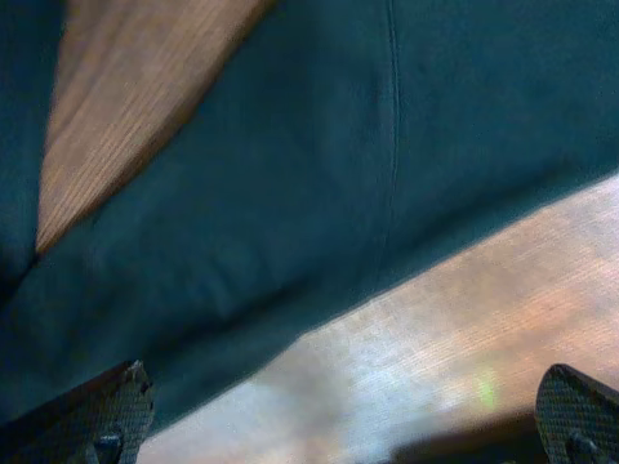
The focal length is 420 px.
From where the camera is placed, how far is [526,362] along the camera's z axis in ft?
0.756

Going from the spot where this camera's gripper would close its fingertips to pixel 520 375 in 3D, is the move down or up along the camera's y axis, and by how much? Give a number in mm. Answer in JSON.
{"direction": "down", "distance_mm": 51}

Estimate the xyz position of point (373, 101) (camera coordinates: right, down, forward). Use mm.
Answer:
(28, -56, 177)

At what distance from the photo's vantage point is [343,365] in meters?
0.279

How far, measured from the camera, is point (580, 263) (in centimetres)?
18.9

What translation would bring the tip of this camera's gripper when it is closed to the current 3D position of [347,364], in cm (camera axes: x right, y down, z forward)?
(1.8, 5.3, 18.3)

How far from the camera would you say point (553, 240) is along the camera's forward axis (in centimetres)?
18.7

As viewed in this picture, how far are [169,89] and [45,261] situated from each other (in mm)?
173

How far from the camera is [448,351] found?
24.4 centimetres

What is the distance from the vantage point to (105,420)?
81 millimetres

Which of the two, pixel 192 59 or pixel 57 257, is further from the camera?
pixel 57 257

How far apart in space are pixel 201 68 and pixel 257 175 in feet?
0.182

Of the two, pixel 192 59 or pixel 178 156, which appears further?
pixel 178 156

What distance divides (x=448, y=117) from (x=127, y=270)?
0.222 m

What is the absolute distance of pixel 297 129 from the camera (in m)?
0.196

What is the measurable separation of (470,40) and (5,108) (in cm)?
24.5

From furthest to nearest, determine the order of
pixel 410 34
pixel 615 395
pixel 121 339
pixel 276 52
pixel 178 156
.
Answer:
pixel 121 339 → pixel 178 156 → pixel 276 52 → pixel 410 34 → pixel 615 395

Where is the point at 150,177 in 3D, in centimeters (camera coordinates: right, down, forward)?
(-8.7, -3.0, 23.9)

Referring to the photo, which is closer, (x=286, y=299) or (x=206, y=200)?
(x=206, y=200)

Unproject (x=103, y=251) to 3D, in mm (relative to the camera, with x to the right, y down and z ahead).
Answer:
(-132, 13, 281)

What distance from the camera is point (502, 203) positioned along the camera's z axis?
18.4cm

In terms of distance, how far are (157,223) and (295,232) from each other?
0.290ft

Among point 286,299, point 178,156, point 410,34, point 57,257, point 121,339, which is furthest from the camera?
point 121,339

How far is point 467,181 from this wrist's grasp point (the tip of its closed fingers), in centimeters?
12.3

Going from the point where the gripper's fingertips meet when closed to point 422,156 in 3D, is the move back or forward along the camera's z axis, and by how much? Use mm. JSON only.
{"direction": "forward", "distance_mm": 88}

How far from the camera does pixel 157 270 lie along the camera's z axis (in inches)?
10.83

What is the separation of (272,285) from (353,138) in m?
0.104
